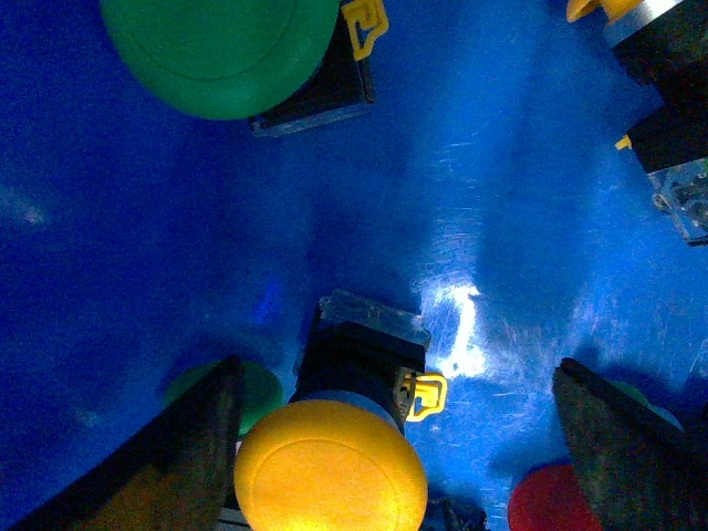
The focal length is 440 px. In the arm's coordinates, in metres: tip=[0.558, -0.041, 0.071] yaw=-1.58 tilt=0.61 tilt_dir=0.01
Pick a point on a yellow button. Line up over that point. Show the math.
Yellow button: at (331, 469)
Where the gripper would land: (387, 357)
Gap right in the picture ≈ -0.012 m
Gap up in the picture ≈ -0.016 m
Picture right, in the arm's axes = (cos(yaw), sin(yaw)) = (cos(-1.58), sin(-1.58)) = (-0.009, -1.000)
Picture up, in the arm's axes = (-sin(yaw), cos(yaw)) = (1.000, -0.009)
Move = gap right × picture right + gap up × picture up = -0.012 × (-0.009, -1.000) + (-0.016) × (1.000, -0.009) = (-0.016, 0.012) m
Target = tip + move = (0.558, -0.041) + (-0.016, 0.012) = (0.542, -0.029) m
Length of the move = √((-0.016)² + 0.012²) = 0.02000 m
Lined up to begin with (within 0.02 m)? 0.02000 ≥ 0.02, so no
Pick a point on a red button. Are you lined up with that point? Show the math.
Red button: at (548, 503)
Where the gripper would land: (387, 357)
Gap right in the picture ≈ 0.056 m
Gap up in the picture ≈ -0.049 m
Picture right, in the arm's axes = (cos(yaw), sin(yaw)) = (cos(-1.58), sin(-1.58)) = (-0.009, -1.000)
Picture up, in the arm's axes = (-sin(yaw), cos(yaw)) = (1.000, -0.009)
Move = gap right × picture right + gap up × picture up = 0.056 × (-0.009, -1.000) + (-0.049) × (1.000, -0.009) = (-0.050, -0.056) m
Target = tip + move = (0.558, -0.041) + (-0.050, -0.056) = (0.508, -0.097) m
Length of the move = √((-0.050)² + (-0.056)²) = 0.075 m
Lined up (within 0.02 m)? 0.075 ≥ 0.02, so no
